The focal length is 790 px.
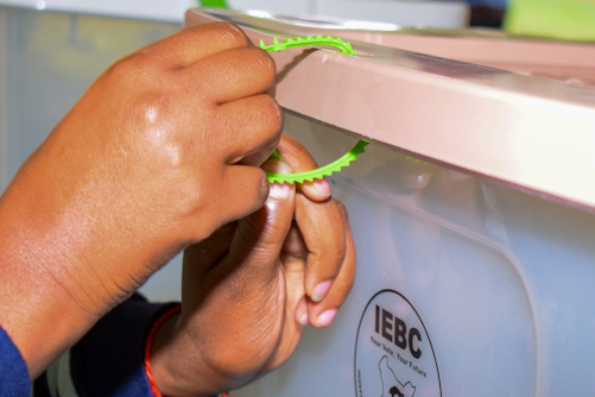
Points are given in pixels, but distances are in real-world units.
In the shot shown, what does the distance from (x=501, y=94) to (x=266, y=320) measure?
0.60ft

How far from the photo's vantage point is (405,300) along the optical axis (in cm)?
35

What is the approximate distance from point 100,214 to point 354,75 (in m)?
0.11

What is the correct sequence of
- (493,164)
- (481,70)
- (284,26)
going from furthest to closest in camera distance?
1. (284,26)
2. (481,70)
3. (493,164)

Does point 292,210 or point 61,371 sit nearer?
point 292,210

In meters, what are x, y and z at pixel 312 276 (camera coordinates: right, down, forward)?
(0.01, 0.04, 0.36)

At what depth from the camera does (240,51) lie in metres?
0.30

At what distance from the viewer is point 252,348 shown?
1.30 ft

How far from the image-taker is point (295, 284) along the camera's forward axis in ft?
1.31

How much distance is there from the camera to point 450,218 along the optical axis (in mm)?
317

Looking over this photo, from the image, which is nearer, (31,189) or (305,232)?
(31,189)

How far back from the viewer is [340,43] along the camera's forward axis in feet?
1.12

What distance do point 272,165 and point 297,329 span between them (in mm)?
108

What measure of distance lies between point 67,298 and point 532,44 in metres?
0.38

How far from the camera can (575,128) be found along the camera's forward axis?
0.24m

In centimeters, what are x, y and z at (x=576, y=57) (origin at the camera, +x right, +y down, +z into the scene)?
(19, -10, 55)

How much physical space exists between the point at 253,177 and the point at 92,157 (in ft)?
0.19

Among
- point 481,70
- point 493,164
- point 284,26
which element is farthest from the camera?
point 284,26

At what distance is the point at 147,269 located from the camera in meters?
0.29

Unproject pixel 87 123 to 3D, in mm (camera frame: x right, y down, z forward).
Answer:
(-76, -27, 286)

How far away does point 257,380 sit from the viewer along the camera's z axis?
479mm

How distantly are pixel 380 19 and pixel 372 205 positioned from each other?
0.47 meters

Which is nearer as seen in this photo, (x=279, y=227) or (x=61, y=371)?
(x=279, y=227)
